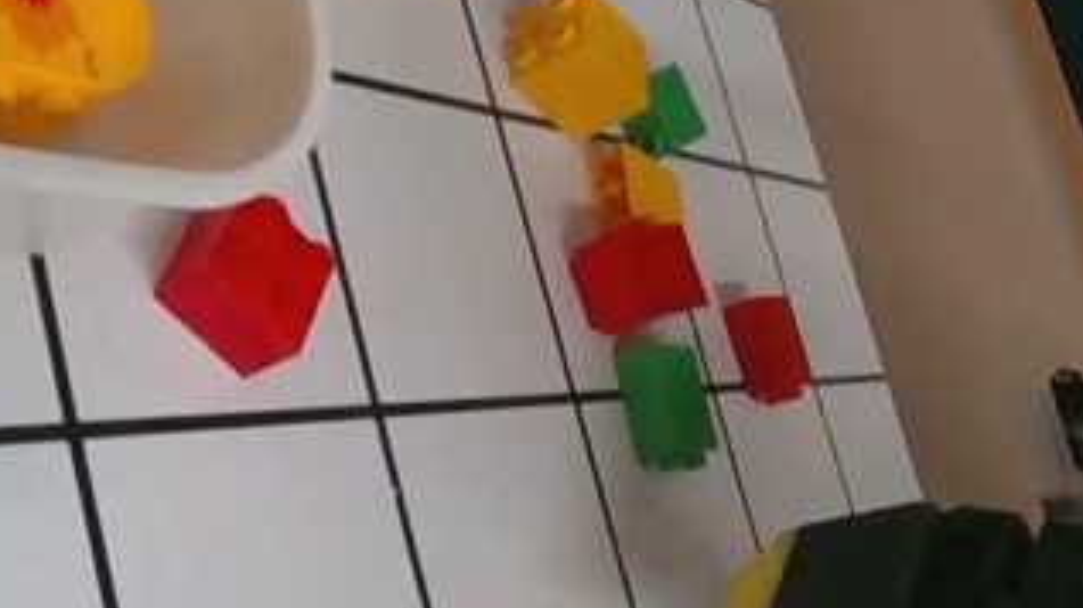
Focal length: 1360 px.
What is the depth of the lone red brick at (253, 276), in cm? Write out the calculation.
Physical size ≈ 3.6 cm
Endpoints: (196, 334), (302, 228)
Size in pixels = √((302 - 196)² + (334 - 228)²) = 150 px
Distance = focal length × physical size / size in pixels = 1360 × 3.6 / 150 = 32.6 cm
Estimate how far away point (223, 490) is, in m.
0.31
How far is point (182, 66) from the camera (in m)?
0.29
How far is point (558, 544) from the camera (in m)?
0.41
